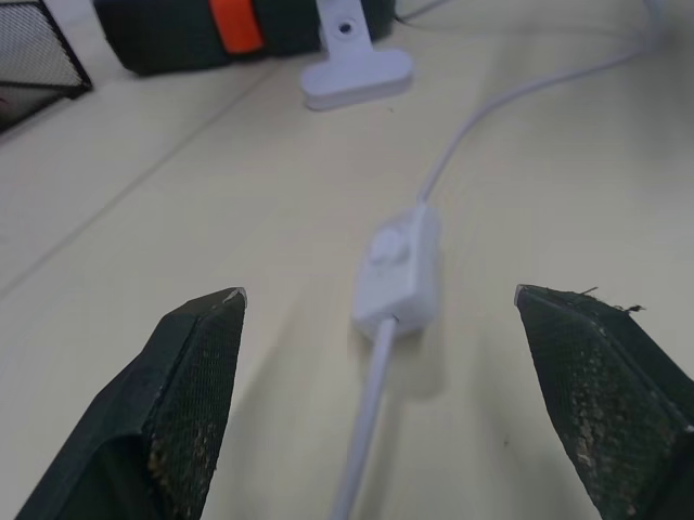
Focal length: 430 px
Question: What's the distance to pixel (410,251) from the camera position? Tell me briefly.
Answer: The z-distance from the camera to pixel (410,251) is 5.1 in.

Question: Depth reading at the switch near (398,269)? Answer in a sentence.
Answer: From the viewpoint of this photo, the switch near (398,269) is 5.1 in away.

Question: So how far away from us is pixel (286,79) in this picture? Tell me briefly.
Answer: The depth of pixel (286,79) is 12.3 in.

Question: With pixel (202,367) as zero, what's the depth of pixel (607,80)? Answer in a sentence.
Answer: With pixel (202,367) set to zero depth, pixel (607,80) sits at 6.3 in.

Question: Depth-wise, pixel (21,151) or pixel (411,303): which comes first? Answer in a sentence.
Answer: In this photo, of pixel (21,151) and pixel (411,303), the one closer to the camera is pixel (411,303).

Question: What depth would a depth sensor at the camera report for pixel (646,134)? Answer in a sentence.
Answer: The estimated depth of pixel (646,134) from the camera is 7.7 in.

Question: how far away is the switch near (398,269) from pixel (202,367)
Answer in a sentence.
Answer: The segment joining pixel (202,367) and the switch near (398,269) has a length of 2.8 in.

